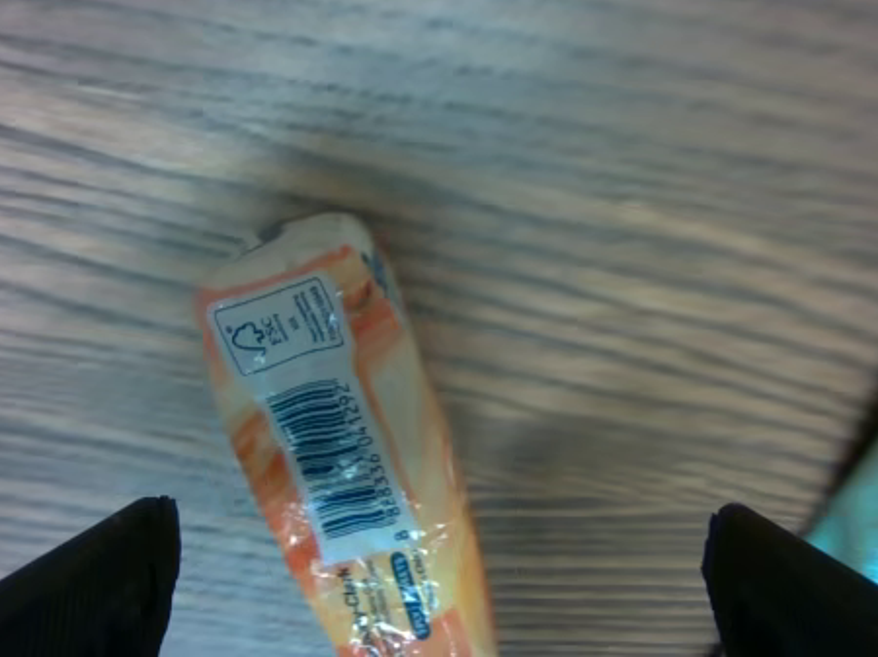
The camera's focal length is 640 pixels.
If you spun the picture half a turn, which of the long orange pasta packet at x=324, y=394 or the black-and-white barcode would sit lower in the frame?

the long orange pasta packet

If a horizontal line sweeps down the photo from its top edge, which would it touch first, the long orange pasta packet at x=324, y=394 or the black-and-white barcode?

the long orange pasta packet

